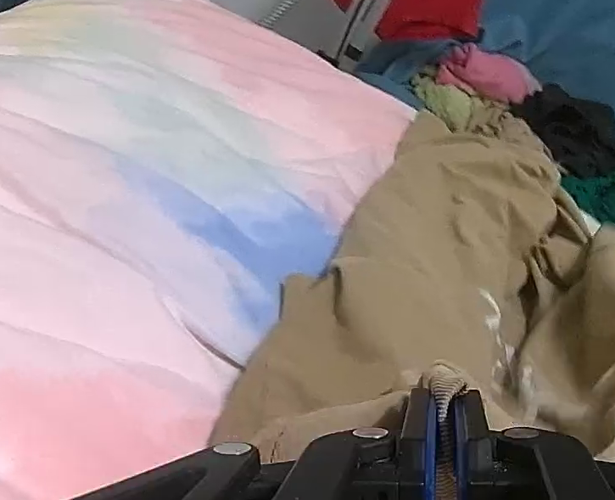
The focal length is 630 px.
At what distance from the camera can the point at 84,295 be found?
0.849 ft

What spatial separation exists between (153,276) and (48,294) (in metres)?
0.053

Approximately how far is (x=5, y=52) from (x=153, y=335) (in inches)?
10.29

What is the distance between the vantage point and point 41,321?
23.7cm

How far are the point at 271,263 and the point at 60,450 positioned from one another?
158mm

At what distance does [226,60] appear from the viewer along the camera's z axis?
0.507m

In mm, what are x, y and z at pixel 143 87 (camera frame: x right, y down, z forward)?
(-117, -110, 421)

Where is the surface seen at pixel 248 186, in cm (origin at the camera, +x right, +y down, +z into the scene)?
(-3.5, -3.7, 37.1)

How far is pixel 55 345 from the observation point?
0.230m

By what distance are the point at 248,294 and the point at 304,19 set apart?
60.44 inches

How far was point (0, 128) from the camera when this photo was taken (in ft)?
1.060

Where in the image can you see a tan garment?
(457, 239)

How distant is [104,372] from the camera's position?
231 mm

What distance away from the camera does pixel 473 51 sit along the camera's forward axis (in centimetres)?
133.9

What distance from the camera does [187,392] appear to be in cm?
23.9
